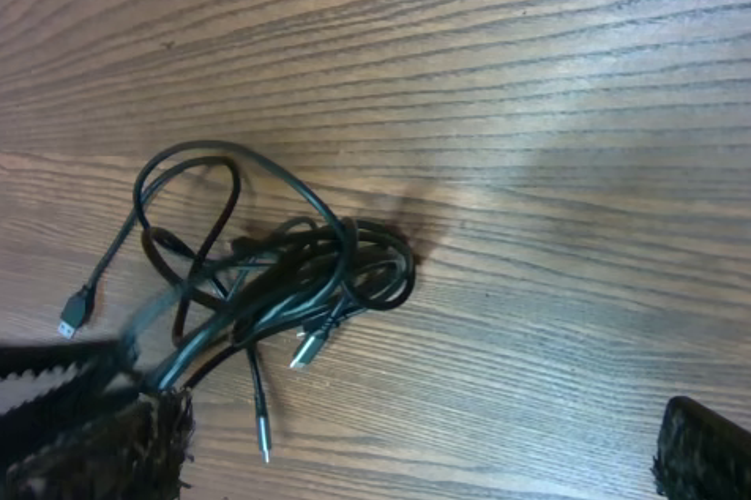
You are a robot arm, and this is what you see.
How far off are the gripper fingertips from the small connector located at <76, 314>? Use inches. Just the number.
15.9
